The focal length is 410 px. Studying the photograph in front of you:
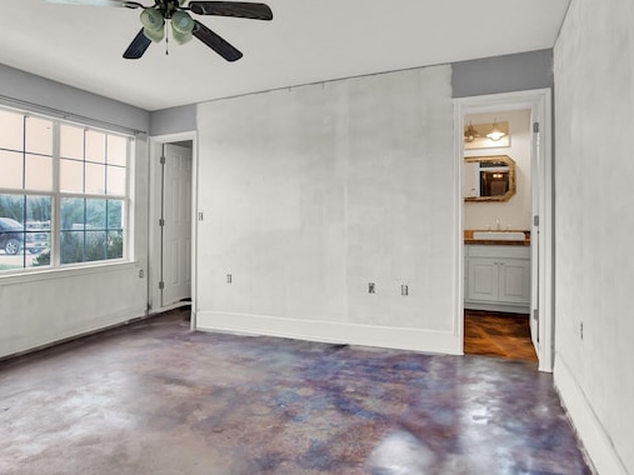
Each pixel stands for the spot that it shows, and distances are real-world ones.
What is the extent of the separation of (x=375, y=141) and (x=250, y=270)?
1941 millimetres

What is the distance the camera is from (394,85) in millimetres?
3943

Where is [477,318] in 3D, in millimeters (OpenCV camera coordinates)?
(2012, 1016, 5275)

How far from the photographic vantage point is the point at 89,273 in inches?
176

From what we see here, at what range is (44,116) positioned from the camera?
13.1ft

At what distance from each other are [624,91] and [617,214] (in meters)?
0.50

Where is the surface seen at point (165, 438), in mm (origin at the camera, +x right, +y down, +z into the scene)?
(-857, 1133, 2305)

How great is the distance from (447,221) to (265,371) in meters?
2.08

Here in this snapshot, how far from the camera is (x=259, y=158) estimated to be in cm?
454

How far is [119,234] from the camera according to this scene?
4978 millimetres

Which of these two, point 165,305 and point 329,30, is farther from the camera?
point 165,305

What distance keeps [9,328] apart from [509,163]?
20.4ft

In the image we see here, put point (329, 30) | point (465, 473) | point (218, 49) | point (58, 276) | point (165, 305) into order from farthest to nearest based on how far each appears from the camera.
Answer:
1. point (165, 305)
2. point (58, 276)
3. point (329, 30)
4. point (218, 49)
5. point (465, 473)

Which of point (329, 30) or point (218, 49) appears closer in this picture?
point (218, 49)

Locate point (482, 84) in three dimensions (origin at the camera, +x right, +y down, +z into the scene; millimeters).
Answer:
(1450, -1351, 3663)

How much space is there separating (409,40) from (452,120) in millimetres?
869

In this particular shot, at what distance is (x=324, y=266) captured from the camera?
4.26m

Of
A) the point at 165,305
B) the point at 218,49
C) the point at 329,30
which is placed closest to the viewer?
the point at 218,49

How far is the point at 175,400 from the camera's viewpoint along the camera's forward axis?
9.17 feet

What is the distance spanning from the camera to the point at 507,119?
5.88m

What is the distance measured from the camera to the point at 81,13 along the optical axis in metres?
2.72

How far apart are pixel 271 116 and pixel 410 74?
59.3 inches

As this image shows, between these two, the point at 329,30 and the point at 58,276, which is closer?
the point at 329,30
